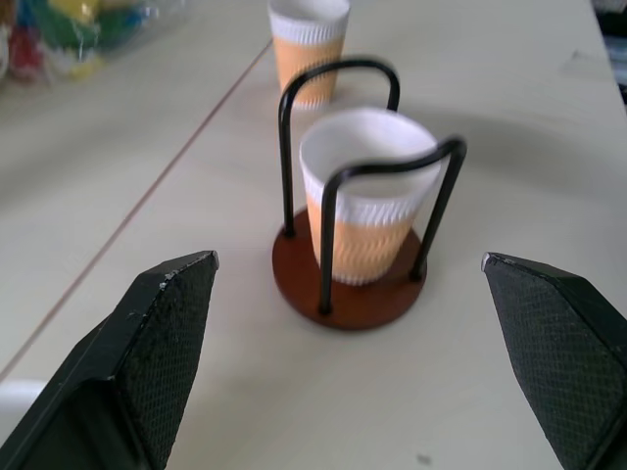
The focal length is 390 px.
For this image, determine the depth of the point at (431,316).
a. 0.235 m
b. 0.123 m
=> a.
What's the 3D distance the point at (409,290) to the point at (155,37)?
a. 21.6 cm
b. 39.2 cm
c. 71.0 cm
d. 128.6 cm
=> b.
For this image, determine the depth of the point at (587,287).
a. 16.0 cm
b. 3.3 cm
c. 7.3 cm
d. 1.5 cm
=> c.
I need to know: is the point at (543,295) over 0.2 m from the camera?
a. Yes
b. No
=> b.
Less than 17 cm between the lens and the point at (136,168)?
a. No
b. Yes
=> a.
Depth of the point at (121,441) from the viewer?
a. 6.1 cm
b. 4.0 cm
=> a.
